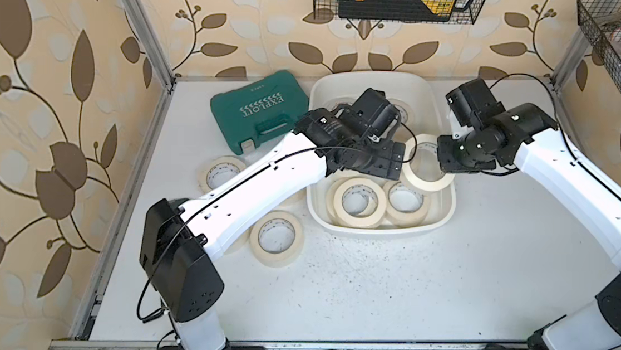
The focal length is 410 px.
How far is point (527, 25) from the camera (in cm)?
112.8
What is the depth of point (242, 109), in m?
1.10
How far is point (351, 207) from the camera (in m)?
0.96
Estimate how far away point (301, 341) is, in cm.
78.6
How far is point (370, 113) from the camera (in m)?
0.59
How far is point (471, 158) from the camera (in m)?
0.68
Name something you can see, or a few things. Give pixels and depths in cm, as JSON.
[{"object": "green tool case", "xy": [249, 114], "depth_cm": 108.5}]
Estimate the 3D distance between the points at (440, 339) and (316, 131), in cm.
53.2
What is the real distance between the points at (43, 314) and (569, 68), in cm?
140.7
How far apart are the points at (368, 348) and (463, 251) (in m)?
0.29
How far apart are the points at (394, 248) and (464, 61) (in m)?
0.60
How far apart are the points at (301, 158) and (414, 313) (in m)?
0.52
